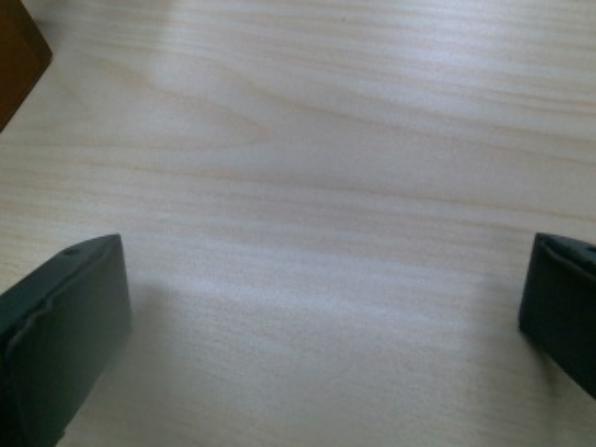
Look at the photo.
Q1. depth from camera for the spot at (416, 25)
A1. Approx. 14.6 cm.

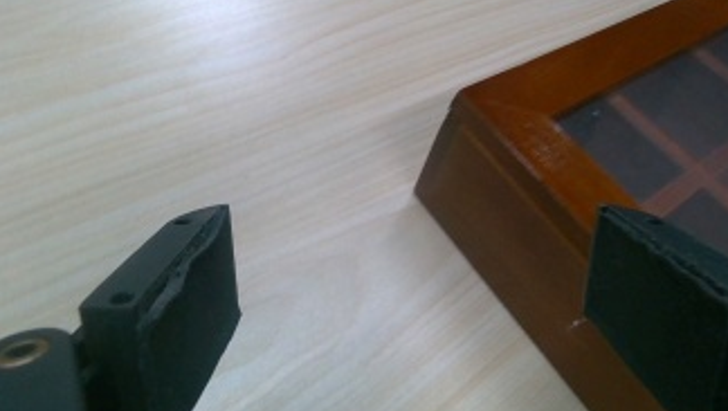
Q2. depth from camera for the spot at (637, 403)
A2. Approx. 15.2 cm.

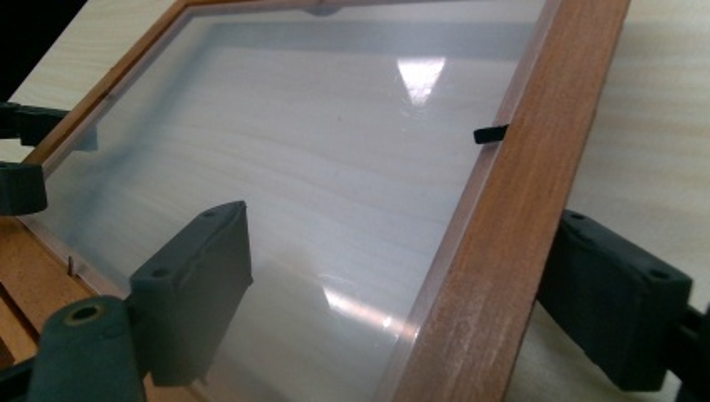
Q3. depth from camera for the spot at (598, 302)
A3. Approx. 6.9 cm.

